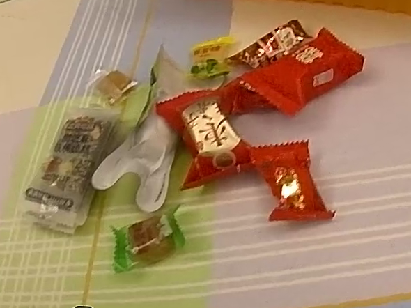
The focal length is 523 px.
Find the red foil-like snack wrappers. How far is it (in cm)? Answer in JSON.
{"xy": [305, 72], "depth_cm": 29.5}
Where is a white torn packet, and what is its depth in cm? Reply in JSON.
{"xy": [141, 162], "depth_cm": 28.5}
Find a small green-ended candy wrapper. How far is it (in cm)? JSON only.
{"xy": [148, 239], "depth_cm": 26.8}
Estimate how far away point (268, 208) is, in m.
0.282
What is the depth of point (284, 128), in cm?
31.0
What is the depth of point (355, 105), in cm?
31.2
